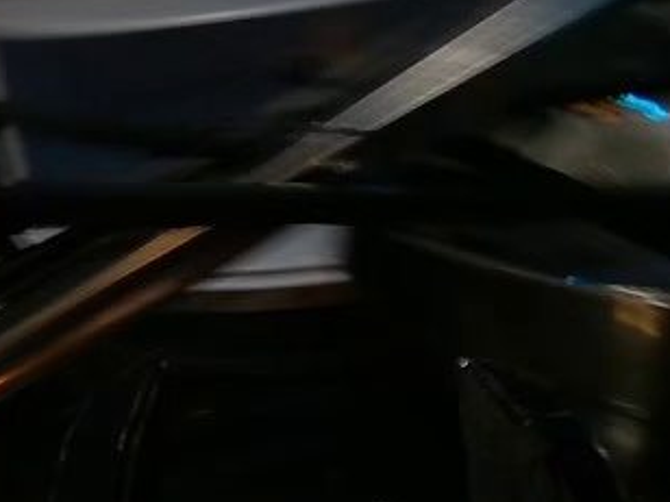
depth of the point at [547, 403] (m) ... 0.093
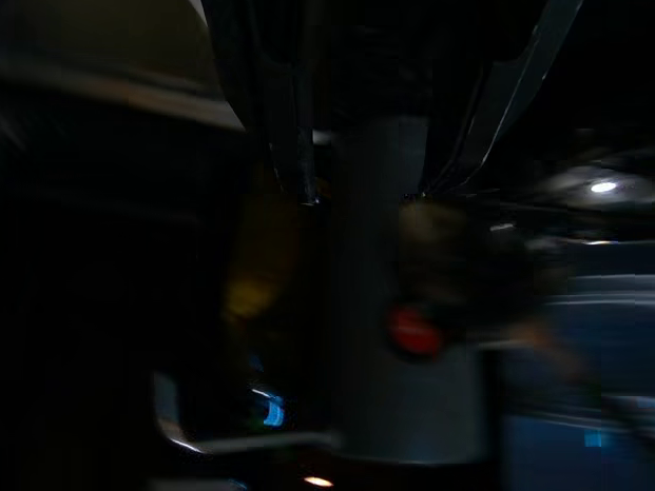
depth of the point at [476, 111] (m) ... 0.077
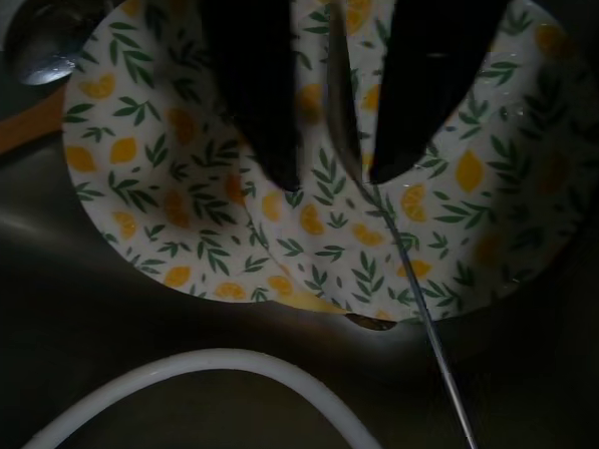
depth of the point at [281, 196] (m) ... 0.219
